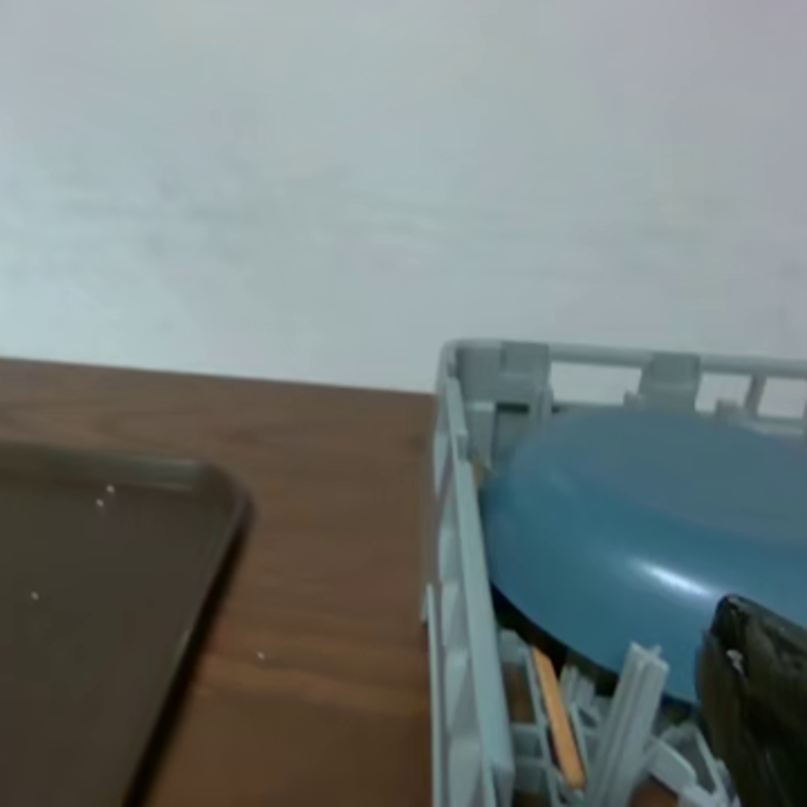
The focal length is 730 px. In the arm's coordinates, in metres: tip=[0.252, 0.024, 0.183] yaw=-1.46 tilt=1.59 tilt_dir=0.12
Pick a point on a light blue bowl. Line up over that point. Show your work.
Light blue bowl: pixel (657, 512)
Where the gripper would land: below the picture
Error right in the picture ≈ 0.128 m
Error up in the picture ≈ 0.174 m
Picture right, in the arm's axes = (cos(yaw), sin(yaw)) = (cos(-1.46), sin(-1.46)) = (0.111, -0.994)
Picture up, in the arm's axes = (-sin(yaw), cos(yaw)) = (0.994, 0.111)
Move = error right · picture right + error up · picture up = 0.128 · (0.111, -0.994) + 0.174 · (0.994, 0.111) = (0.187, -0.108) m
Goal = tip + move = (0.252, 0.024) + (0.187, -0.108) = (0.439, -0.084) m
Distance to move = √(0.187² + (-0.108)²) = 0.216 m
Already lined up (within 0.02 m)? 0.216 ≥ 0.02, so no
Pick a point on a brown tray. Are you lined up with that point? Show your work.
Brown tray: pixel (75, 541)
Where the gripper would land: below the picture
Error right in the picture ≈ -0.150 m
Error up in the picture ≈ 0.280 m
Picture right, in the arm's axes = (cos(yaw), sin(yaw)) = (cos(-1.46), sin(-1.46)) = (0.111, -0.994)
Picture up, in the arm's axes = (-sin(yaw), cos(yaw)) = (0.994, 0.111)
Move = error right · picture right + error up · picture up = -0.150 · (0.111, -0.994) + 0.280 · (0.994, 0.111) = (0.262, 0.180) m
Goal = tip + move = (0.252, 0.024) + (0.262, 0.180) = (0.514, 0.204) m
Distance to move = √(0.262² + 0.180²) = 0.318 m
Lined up (within 0.02 m)? 0.318 ≥ 0.02, so no
